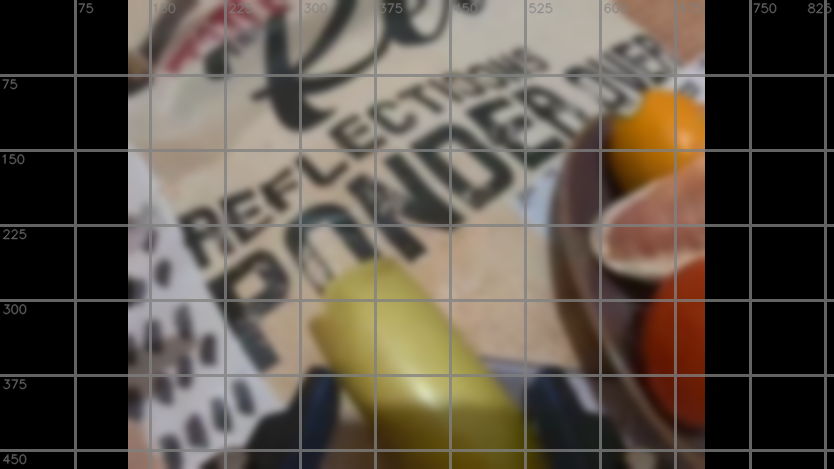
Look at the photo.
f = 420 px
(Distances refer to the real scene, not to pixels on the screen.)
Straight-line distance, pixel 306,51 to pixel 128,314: 6.2 inches.
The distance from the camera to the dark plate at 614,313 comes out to 4.8 inches.
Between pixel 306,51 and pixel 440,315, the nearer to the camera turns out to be pixel 440,315.
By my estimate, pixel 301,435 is 3.2 inches from the camera.
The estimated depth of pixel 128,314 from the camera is 4.7 inches.
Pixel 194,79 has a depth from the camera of 7.1 inches.
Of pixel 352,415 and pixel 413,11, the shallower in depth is pixel 352,415.
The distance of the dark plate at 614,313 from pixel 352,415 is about 3.4 inches.
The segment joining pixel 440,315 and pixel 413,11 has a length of 7.7 inches.
